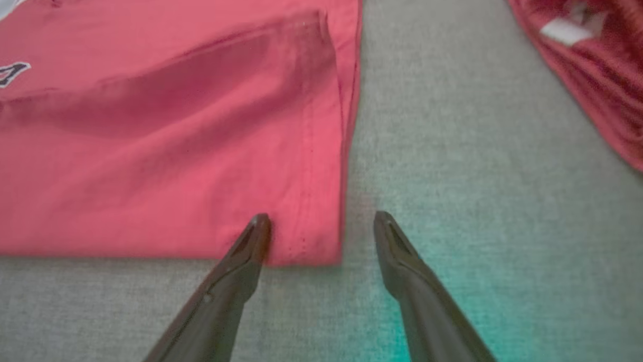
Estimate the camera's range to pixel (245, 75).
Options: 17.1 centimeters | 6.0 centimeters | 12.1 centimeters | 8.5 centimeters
12.1 centimeters
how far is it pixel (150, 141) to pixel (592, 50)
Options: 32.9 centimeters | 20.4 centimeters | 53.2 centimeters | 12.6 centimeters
20.4 centimeters
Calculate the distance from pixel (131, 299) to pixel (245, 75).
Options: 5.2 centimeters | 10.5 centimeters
10.5 centimeters
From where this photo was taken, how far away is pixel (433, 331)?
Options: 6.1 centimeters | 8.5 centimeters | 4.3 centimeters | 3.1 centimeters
6.1 centimeters
